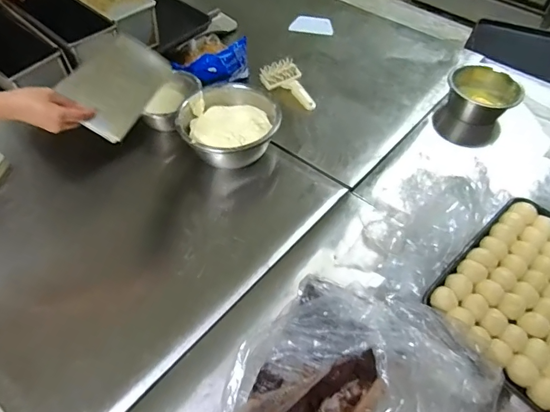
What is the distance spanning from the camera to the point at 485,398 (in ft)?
2.03

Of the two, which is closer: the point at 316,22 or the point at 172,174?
the point at 172,174

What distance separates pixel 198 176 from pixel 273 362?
0.63 m

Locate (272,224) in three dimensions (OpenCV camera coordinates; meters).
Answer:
(-0.008, 0.046, 0.919)

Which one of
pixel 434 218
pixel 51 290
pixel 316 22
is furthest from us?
pixel 316 22

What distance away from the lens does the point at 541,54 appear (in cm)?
182.9

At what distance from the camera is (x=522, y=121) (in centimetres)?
120.4

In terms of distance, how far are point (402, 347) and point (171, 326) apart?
1.375 feet

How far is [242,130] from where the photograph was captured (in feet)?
3.41

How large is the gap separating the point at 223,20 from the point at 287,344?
1.15 m

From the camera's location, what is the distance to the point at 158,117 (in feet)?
3.49

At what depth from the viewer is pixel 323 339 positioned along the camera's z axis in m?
0.67

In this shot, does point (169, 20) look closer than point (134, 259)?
No

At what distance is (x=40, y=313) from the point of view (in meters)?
0.82

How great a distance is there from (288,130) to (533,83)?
77.4 cm

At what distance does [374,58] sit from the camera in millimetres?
1360

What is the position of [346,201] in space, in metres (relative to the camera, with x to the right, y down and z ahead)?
(0.171, -0.009, 0.961)

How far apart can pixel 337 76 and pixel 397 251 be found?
0.70 m

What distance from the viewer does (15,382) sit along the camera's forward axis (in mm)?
650

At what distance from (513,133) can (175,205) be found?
1.01 m

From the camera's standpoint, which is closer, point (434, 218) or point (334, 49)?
point (434, 218)

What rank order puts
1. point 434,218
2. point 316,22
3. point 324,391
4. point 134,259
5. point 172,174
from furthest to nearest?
point 316,22, point 172,174, point 134,259, point 434,218, point 324,391

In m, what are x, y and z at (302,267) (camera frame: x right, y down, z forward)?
(0.058, 0.133, 0.847)
